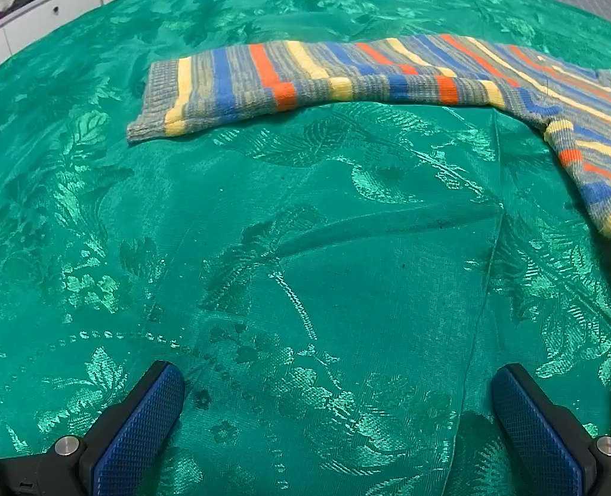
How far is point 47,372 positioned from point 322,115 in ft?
0.518

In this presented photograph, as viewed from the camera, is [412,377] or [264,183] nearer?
[412,377]

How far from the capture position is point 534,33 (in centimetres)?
32.9

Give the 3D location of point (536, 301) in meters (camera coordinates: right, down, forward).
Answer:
(0.076, 0.017, 0.104)

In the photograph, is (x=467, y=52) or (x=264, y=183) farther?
(x=467, y=52)

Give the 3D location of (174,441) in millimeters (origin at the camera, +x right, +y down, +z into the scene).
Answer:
(-37, 51, 85)

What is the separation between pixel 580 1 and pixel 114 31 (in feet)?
4.482

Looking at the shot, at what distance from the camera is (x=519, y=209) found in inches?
5.08

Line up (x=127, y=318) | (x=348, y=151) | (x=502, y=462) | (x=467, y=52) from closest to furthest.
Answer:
(x=502, y=462), (x=127, y=318), (x=348, y=151), (x=467, y=52)

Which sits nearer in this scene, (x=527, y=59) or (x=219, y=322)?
(x=219, y=322)

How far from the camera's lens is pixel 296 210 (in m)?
0.128

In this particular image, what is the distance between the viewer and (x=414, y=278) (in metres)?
0.110

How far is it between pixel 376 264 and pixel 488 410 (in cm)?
5.6

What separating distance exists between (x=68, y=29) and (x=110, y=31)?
17.0cm

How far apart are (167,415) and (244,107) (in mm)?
141

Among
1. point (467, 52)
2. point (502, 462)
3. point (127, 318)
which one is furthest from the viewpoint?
point (467, 52)

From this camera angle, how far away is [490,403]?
8.8 centimetres

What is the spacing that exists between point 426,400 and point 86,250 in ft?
0.405

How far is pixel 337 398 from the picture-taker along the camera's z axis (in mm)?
91

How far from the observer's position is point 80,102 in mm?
193

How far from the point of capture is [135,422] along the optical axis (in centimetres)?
7.3

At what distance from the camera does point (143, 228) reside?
125 mm

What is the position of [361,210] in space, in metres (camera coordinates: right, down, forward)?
(0.019, -0.013, 0.128)
